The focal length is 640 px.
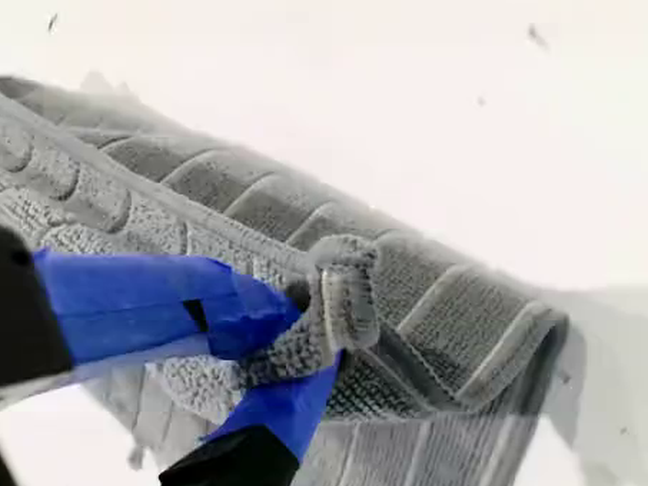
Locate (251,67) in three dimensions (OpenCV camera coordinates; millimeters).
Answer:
(-26, -63, 240)

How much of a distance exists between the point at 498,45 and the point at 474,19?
11 millimetres

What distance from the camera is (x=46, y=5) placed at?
1.041 ft

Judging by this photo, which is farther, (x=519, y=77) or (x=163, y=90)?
(x=163, y=90)

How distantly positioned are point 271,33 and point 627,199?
0.136 m

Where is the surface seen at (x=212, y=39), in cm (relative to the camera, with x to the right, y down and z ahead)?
(-4.2, -7.7, 25.3)

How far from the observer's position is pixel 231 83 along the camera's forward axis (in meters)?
0.246

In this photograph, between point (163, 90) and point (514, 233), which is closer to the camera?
point (514, 233)

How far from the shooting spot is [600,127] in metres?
0.164

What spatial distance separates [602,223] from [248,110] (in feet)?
0.434

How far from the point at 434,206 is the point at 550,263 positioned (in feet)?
0.129

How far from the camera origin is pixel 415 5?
198 mm

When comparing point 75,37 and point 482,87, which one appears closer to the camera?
point 482,87

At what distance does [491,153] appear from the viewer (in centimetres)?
18.4

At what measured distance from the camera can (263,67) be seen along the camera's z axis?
0.777 feet

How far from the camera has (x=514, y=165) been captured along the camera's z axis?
0.179 meters

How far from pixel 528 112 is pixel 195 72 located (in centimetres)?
13.7

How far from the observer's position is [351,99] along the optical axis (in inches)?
8.40

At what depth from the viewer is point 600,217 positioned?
165 mm

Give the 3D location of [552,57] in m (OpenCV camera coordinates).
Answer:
(0.062, -0.050, 0.172)
